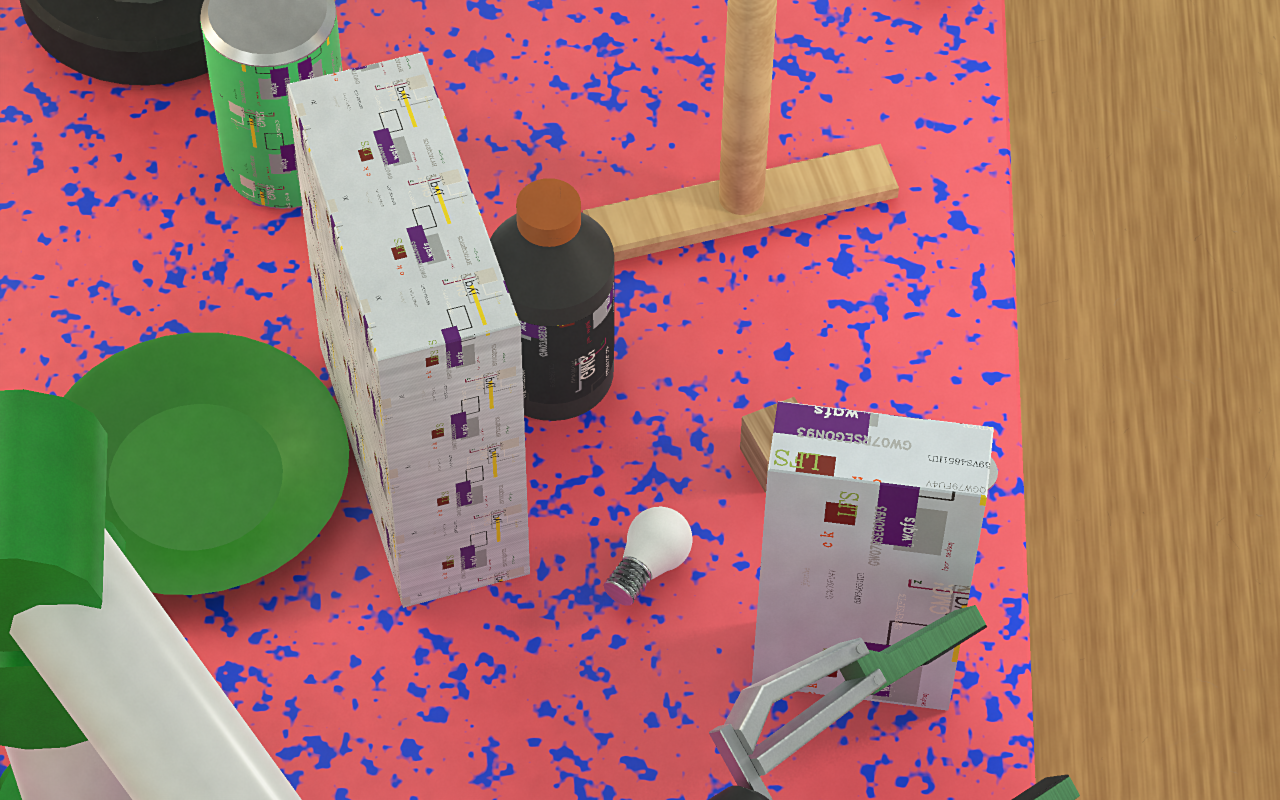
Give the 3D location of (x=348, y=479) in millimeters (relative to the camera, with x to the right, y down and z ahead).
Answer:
(-141, 39, 1592)

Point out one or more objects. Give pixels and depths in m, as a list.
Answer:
- plate (214, 457): 1.594 m
- bottle (559, 299): 1.532 m

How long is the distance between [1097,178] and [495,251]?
1.292 metres

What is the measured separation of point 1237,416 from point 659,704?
1.194 meters

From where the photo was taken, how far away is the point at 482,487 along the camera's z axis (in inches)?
58.53

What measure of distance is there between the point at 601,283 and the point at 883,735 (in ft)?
0.815

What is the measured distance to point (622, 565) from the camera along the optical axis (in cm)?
154.1

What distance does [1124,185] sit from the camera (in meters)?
2.744

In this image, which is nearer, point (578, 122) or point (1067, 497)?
point (578, 122)

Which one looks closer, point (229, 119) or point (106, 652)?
point (106, 652)

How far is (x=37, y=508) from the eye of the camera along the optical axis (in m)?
1.220

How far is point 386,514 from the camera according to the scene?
59.63 inches

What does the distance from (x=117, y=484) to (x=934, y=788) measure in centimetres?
41.9

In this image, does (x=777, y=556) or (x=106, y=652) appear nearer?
(x=106, y=652)

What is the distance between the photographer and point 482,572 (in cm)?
154.8

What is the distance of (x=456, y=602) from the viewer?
155.4 cm

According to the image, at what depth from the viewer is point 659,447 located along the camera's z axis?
1604 millimetres

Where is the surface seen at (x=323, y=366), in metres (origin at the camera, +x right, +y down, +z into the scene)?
(-0.157, -0.017, 1.629)
